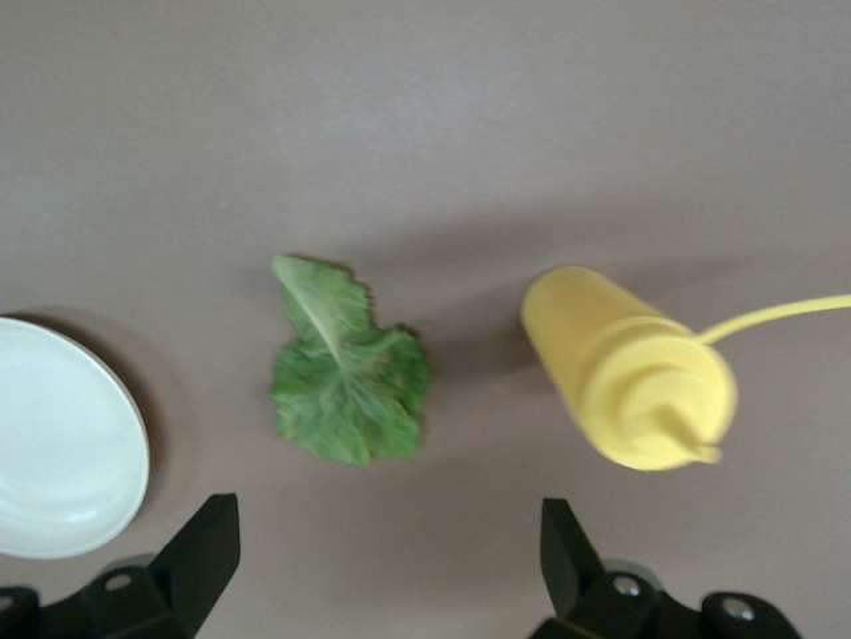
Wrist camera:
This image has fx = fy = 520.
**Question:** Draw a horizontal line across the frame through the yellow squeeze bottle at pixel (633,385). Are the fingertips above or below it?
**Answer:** The fingertips appear below the yellow squeeze bottle at pixel (633,385) in the frame.

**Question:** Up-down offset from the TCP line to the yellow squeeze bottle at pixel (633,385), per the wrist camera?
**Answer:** Offset is 30 mm up.

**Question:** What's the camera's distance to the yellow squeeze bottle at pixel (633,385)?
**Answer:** Depth: 202 mm.

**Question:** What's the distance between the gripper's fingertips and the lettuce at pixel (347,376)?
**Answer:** Close to 208 mm.

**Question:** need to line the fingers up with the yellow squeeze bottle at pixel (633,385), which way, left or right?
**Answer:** Right.

